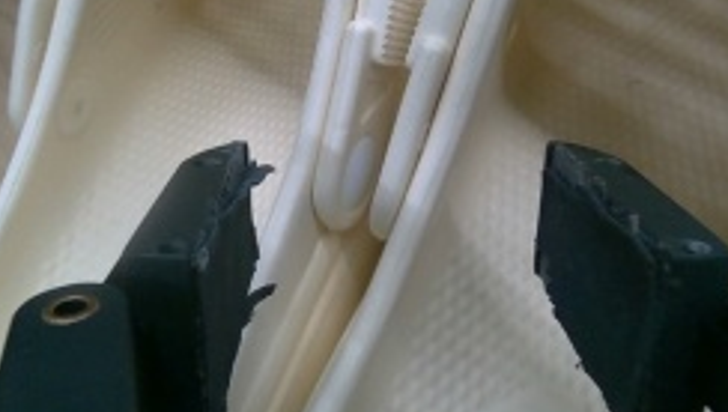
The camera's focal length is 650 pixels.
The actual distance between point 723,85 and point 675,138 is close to 2 centimetres.
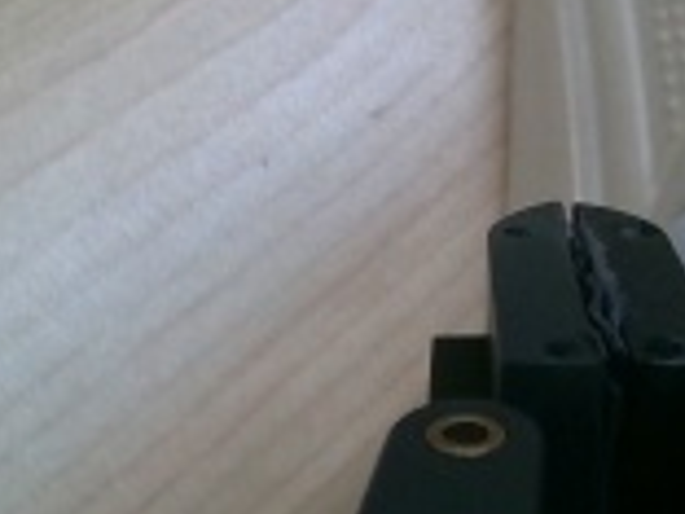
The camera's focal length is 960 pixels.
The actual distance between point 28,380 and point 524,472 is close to 9 centimetres.
